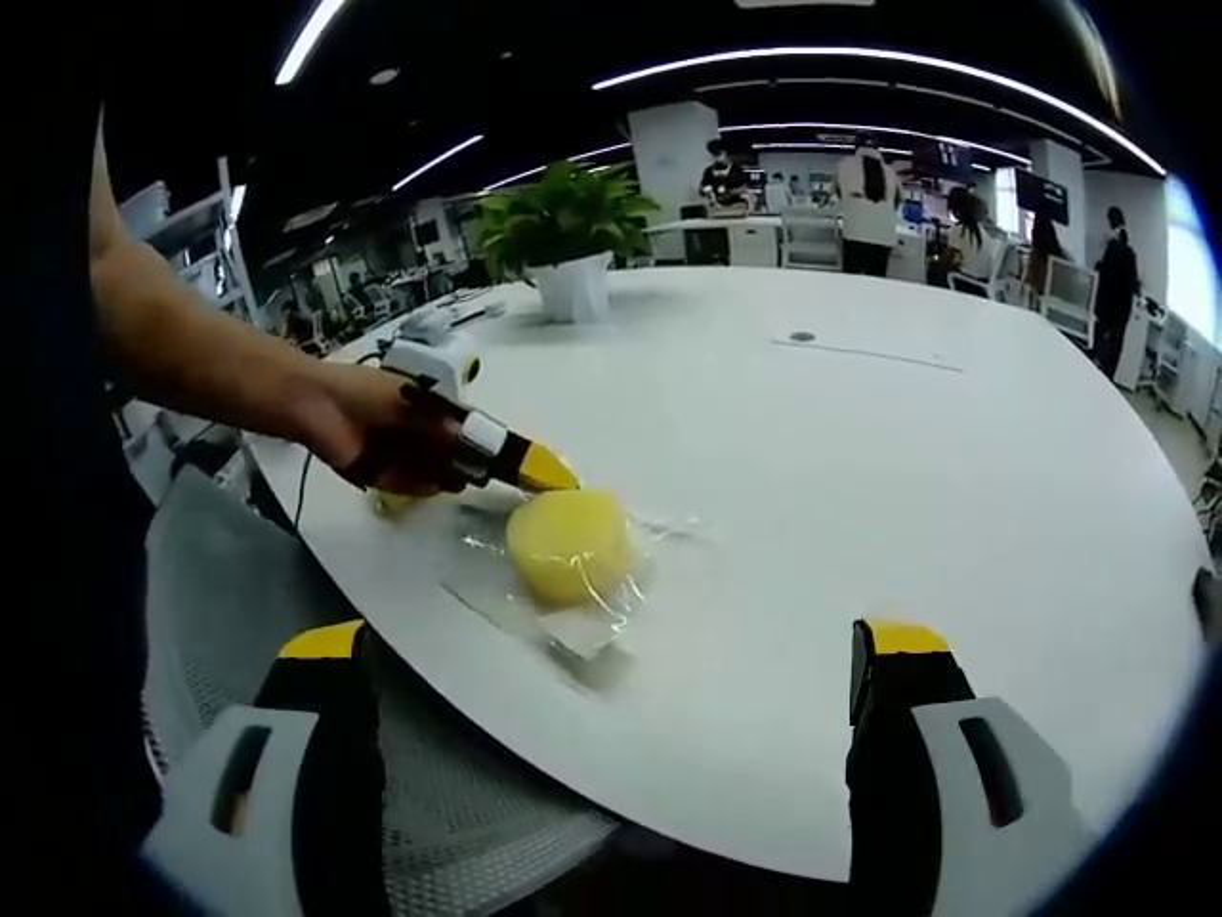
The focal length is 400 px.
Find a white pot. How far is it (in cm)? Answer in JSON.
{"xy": [575, 285], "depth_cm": 72.9}
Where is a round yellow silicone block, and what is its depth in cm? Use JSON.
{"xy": [569, 543], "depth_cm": 23.6}
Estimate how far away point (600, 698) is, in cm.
18.7
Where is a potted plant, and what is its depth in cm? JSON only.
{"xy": [554, 234], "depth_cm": 66.2}
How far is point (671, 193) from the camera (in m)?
4.553
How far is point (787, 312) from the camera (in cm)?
66.9
